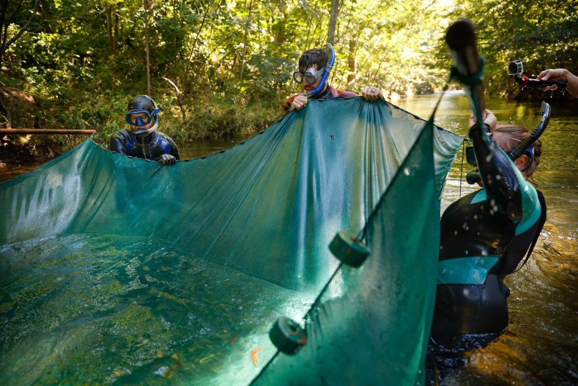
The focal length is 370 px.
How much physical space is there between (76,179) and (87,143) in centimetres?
37

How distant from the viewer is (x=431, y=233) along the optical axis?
1262mm

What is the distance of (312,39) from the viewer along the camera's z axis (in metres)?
14.7

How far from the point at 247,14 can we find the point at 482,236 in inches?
465

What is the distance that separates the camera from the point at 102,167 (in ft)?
11.8

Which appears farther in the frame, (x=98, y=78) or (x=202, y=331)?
(x=98, y=78)

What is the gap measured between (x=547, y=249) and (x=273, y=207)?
101 inches

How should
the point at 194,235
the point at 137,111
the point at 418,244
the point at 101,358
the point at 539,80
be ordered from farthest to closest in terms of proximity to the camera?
1. the point at 137,111
2. the point at 194,235
3. the point at 539,80
4. the point at 101,358
5. the point at 418,244

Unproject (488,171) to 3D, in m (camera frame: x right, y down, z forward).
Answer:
(0.72, -0.08, 1.33)

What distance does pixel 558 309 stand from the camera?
7.80 feet

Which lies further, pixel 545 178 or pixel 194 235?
pixel 545 178

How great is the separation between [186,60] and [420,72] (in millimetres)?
37837

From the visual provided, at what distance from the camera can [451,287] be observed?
1.69 m

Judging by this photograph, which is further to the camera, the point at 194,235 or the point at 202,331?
the point at 194,235

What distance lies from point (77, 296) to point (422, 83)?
60428 mm

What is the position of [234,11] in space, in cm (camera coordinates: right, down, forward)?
(-174, -582, 1173)

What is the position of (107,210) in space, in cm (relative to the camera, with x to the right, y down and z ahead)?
(-178, 17, 358)

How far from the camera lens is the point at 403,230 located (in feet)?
3.94

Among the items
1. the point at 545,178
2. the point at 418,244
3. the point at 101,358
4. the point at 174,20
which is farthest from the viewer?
the point at 174,20

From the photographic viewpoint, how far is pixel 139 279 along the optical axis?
273cm

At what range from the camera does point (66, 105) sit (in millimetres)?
9500

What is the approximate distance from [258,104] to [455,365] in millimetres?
12353

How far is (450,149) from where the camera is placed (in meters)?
2.60
